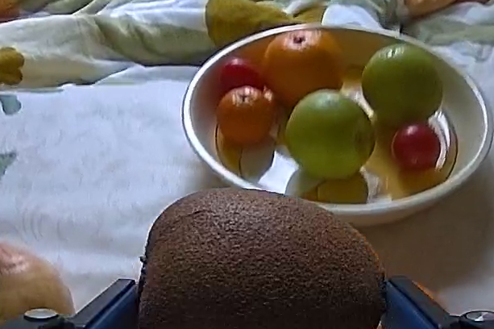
Which way the smaller orange fruit seen at (247,112) moves to reach the bowl seen at (462,123), left or right in the image: right.
Along the image's vertical axis, the big orange seen at (300,61) is displaced from the smaller orange fruit seen at (247,112) in this direction: up.
Going from the kiwi seen at (260,290) to the bowl seen at (462,123) in camera left/right, up/down and forward/back terms: 13.2 cm to the right, 4.7 cm up and 26.3 cm forward.
In the photo, the big orange seen at (300,61) appears, relative to the bowl seen at (462,123), more to the left.
